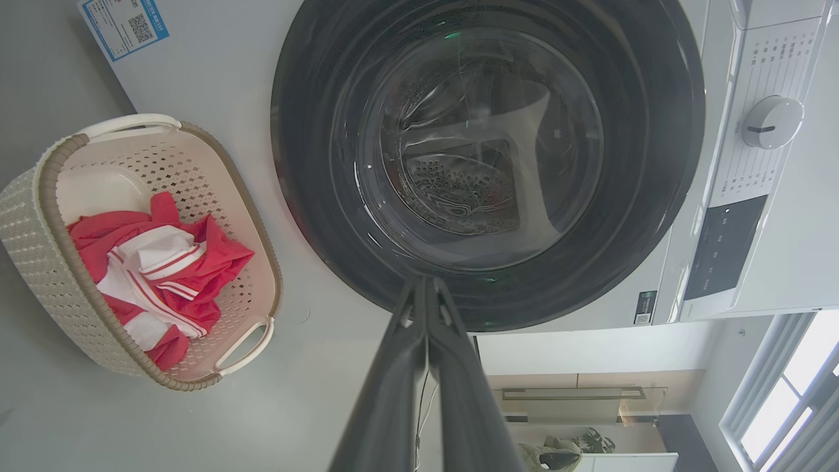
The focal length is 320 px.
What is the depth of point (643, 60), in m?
0.290
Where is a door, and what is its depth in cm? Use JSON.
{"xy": [314, 216], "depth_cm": 39.2}
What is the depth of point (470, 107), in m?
0.376
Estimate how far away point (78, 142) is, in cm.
23.7
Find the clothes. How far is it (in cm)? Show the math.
Location: (217, 252)
Edge pixels: (108, 212), (216, 320)
Span in pixels = √((216 - 108)² + (320 - 212)²) = 153 px
Real span ≈ 17.6 cm
Distance from the camera = focal length · real span / span in pixels = 320 · 17.6 / 153 = 36.8 cm
